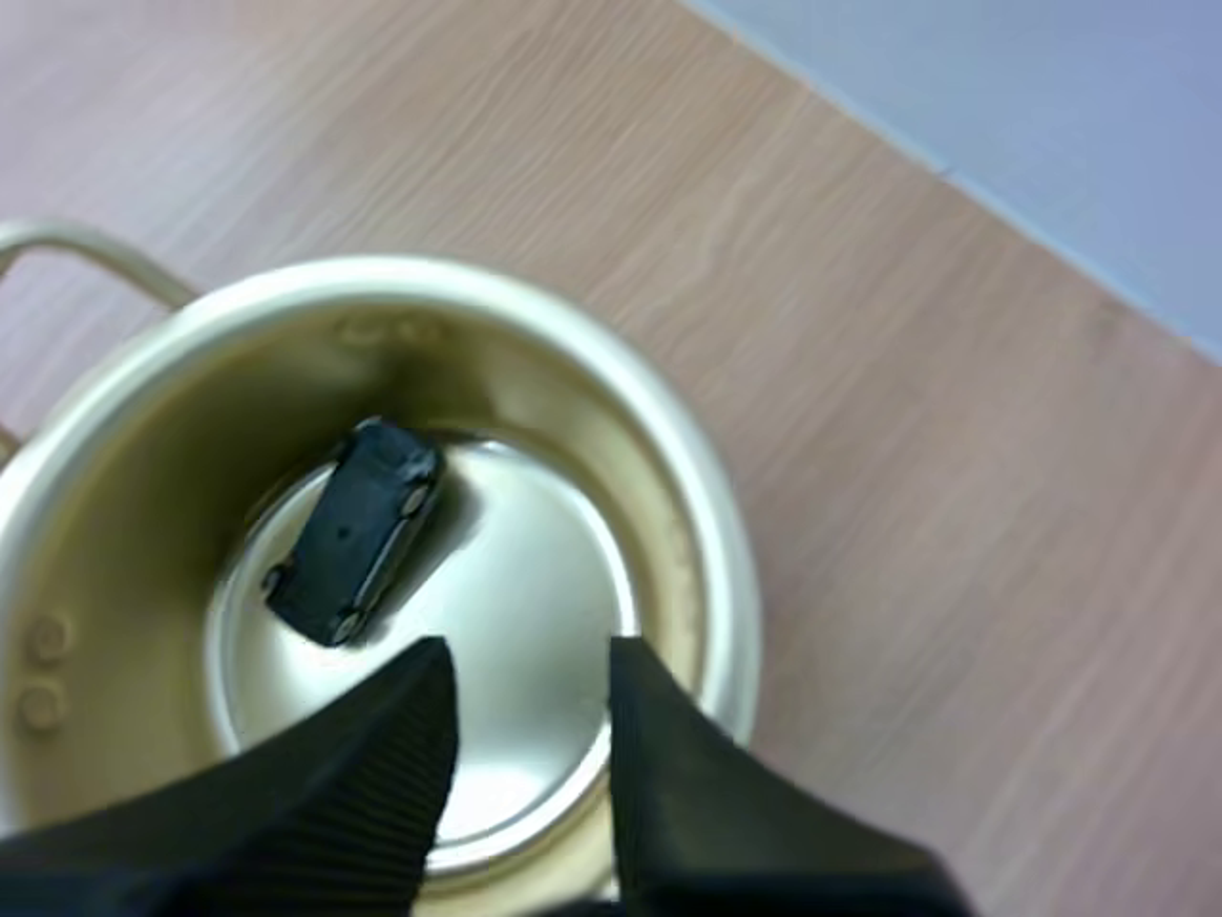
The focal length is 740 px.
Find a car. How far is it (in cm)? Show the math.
Position in the image: (358, 530)
Edges: (301, 633), (414, 434)
Span in pixels = √((414 − 301)² + (633 − 434)²) = 229 px
Physical span ≈ 6.2 cm
Distance from the camera = focal length × physical span / span in pixels = 740 × 6.2 / 229 = 20.0 cm
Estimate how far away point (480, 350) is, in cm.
17.8
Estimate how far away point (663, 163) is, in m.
0.260
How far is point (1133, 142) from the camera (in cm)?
26.0
